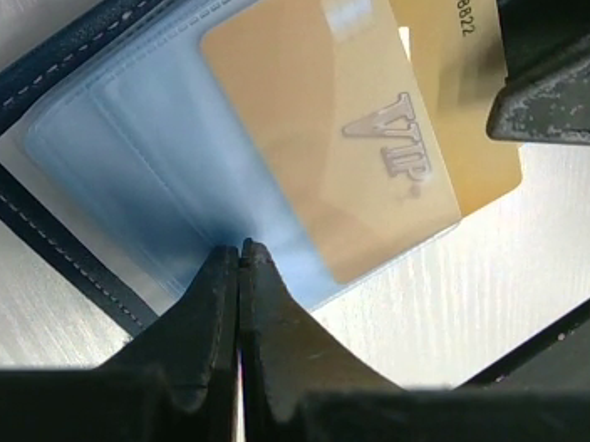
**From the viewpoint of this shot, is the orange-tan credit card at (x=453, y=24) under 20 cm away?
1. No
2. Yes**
2

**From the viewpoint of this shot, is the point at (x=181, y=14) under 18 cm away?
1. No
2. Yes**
2

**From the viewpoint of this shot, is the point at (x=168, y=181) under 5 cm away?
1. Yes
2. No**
2

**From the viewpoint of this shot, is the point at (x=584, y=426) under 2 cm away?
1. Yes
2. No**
2

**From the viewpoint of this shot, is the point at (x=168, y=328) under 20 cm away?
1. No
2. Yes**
2

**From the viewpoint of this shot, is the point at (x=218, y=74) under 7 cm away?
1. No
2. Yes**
1

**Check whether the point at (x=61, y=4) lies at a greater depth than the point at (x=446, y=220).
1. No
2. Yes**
1

